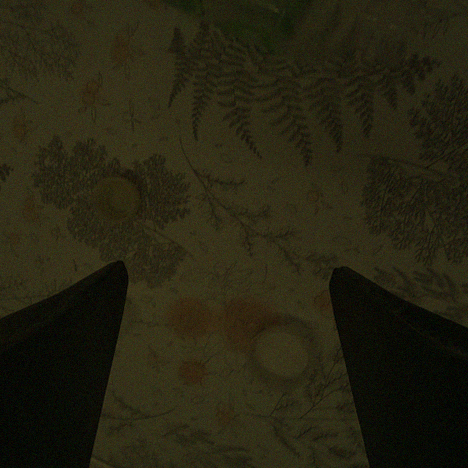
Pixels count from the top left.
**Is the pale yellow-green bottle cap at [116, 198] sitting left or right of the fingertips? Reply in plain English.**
Left, that's it.

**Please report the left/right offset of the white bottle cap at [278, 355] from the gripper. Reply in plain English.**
Roughly 32 mm right.

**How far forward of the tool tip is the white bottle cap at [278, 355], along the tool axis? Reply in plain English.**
21 mm ahead.

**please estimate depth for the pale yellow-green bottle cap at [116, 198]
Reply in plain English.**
About 276 mm.

